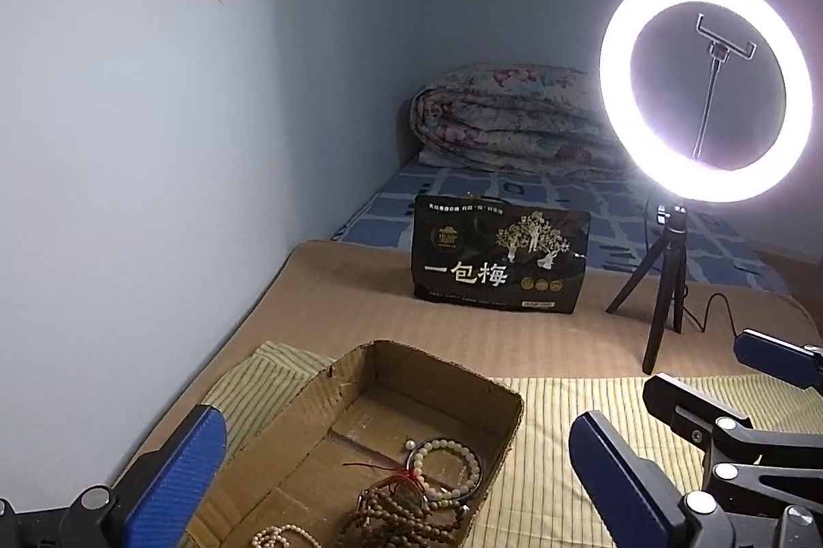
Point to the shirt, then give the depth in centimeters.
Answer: Can't see any shirt
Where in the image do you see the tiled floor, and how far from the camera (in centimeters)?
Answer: Not in this picture
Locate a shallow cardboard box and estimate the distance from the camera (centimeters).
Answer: 446,387, 39 centimeters
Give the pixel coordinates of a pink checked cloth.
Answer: Not found
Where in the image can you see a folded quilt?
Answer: 514,115
